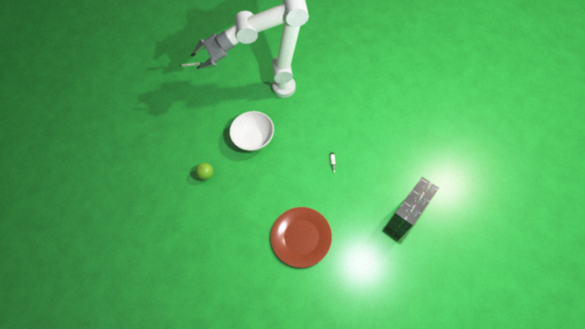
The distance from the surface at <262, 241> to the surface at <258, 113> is two feet.
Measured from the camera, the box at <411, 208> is four feet away.
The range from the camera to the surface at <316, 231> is five feet.
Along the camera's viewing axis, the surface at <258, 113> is five feet out.
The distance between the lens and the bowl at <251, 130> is five feet.
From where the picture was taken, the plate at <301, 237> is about five feet away.
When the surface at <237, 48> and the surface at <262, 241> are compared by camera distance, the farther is the surface at <237, 48>.
